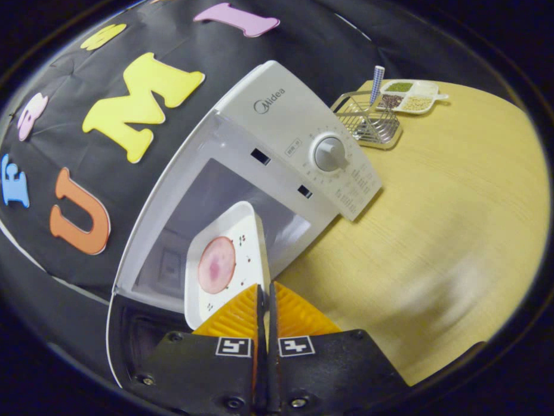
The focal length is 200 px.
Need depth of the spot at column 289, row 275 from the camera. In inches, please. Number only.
12.7
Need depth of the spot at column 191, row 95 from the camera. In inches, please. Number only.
17.1
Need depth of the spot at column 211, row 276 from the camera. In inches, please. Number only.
8.8
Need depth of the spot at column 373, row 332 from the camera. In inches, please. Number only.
6.7
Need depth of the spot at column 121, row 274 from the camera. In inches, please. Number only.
8.0
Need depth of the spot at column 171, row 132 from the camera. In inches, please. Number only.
18.6
